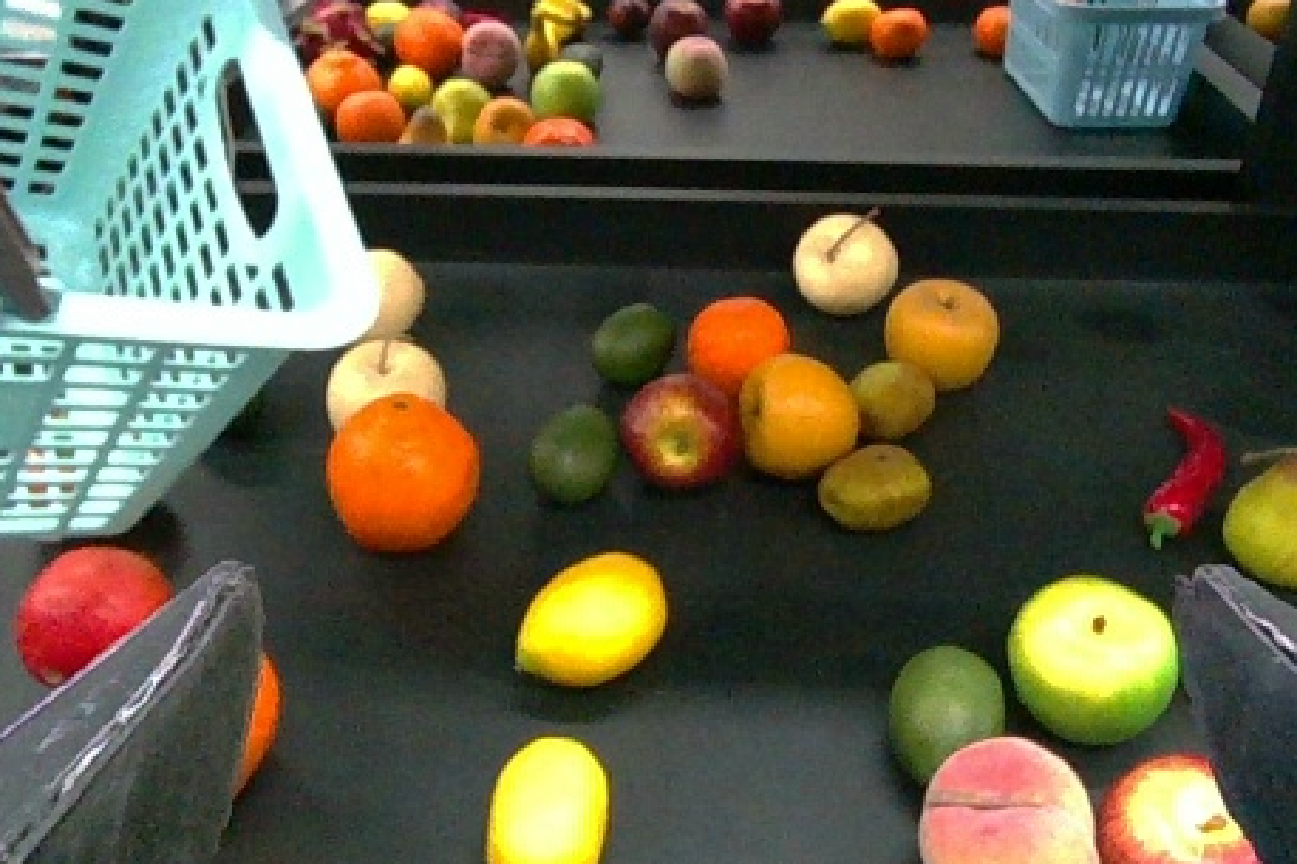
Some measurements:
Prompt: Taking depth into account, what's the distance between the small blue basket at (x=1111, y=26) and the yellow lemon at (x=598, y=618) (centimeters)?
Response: Straight-line distance, the small blue basket at (x=1111, y=26) to the yellow lemon at (x=598, y=618): 105.7 cm.

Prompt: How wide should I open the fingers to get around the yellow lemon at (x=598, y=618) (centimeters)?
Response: The physical width of the yellow lemon at (x=598, y=618) comes out to 9.0 cm.

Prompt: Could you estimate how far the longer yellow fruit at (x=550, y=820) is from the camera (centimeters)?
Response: The camera is separated from the longer yellow fruit at (x=550, y=820) by 50.5 cm.

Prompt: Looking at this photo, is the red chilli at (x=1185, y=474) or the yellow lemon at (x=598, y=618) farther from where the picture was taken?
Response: Of the red chilli at (x=1185, y=474) and the yellow lemon at (x=598, y=618), the one sitting further away is the red chilli.

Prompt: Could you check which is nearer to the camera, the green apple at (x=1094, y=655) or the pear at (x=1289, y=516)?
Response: Comparing how far the green apple at (x=1094, y=655) and the pear at (x=1289, y=516) are from the camera, the nearer is the green apple.

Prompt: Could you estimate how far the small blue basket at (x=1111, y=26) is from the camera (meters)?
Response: The estimated depth of the small blue basket at (x=1111, y=26) from the camera is 1.311 m.

